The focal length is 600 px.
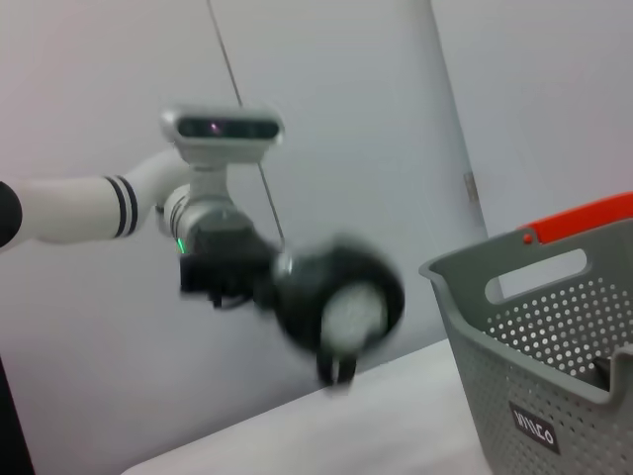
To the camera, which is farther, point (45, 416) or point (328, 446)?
point (45, 416)

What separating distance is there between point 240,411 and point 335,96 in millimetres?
465

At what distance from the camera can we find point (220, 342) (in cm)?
84.1

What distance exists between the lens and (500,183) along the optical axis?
86.6 centimetres

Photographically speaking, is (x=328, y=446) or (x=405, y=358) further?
(x=405, y=358)

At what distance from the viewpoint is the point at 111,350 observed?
2.648 feet

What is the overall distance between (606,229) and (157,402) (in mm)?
606

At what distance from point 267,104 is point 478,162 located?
1.033 feet

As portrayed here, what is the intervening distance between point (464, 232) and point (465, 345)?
44.6 centimetres

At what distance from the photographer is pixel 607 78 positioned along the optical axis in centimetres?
75.9

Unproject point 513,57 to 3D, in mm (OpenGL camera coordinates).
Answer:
(252, 240, -799)

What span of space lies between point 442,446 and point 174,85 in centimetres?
54.8

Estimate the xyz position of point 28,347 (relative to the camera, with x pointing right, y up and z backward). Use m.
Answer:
(-0.381, -0.141, -0.783)

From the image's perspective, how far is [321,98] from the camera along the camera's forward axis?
2.739 feet

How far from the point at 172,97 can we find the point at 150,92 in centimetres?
2.8

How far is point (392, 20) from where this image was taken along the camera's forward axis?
837mm

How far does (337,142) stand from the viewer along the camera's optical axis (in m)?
0.849

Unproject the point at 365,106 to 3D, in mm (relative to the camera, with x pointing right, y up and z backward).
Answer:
(60, 188, -850)

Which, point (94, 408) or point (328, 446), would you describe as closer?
point (328, 446)

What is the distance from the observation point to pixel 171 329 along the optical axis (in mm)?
823

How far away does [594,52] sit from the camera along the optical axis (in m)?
0.755
